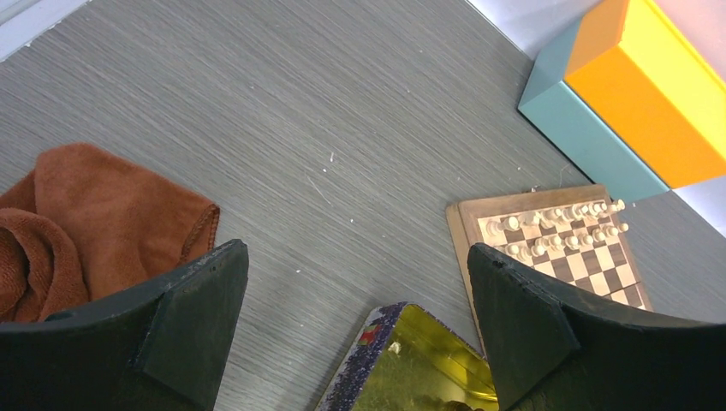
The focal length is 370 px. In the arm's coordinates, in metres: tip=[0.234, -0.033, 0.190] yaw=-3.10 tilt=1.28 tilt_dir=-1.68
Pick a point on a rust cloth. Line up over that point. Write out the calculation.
Rust cloth: pixel (104, 224)
Spot straight below the gripper: (258, 301)
Offset right in the image ≈ -0.110 m
Offset up in the image ≈ 0.036 m
Image right, in the arm's axes = (cos(yaw), sin(yaw)) = (cos(-3.10), sin(-3.10)) = (-0.999, -0.042)
Image up, in the arm's axes = (-sin(yaw), cos(yaw)) = (0.042, -0.999)
Move = offset right × image right + offset up × image up = -0.110 × (-0.999, -0.042) + 0.036 × (0.042, -0.999) = (0.111, -0.031) m
Goal = tip + move = (0.234, -0.033) + (0.111, -0.031) = (0.345, -0.064) m
Distance to move = √(0.111² + (-0.031)²) = 0.115 m
Lined up before moving (within 0.02 m)? 0.115 ≥ 0.02, so no
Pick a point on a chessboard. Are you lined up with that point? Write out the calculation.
Chessboard: pixel (596, 267)
Spot straight below the gripper: (258, 301)
Offset right in the image ≈ 0.409 m
Offset up in the image ≈ 0.060 m
Image right, in the arm's axes = (cos(yaw), sin(yaw)) = (cos(-3.10), sin(-3.10)) = (-0.999, -0.042)
Image up, in the arm's axes = (-sin(yaw), cos(yaw)) = (0.042, -0.999)
Move = offset right × image right + offset up × image up = 0.409 × (-0.999, -0.042) + 0.060 × (0.042, -0.999) = (-0.406, -0.077) m
Goal = tip + move = (0.234, -0.033) + (-0.406, -0.077) = (-0.172, -0.110) m
Distance to move = √((-0.406)² + (-0.077)²) = 0.413 m
Lined up (within 0.02 m)? 0.413 ≥ 0.02, so no
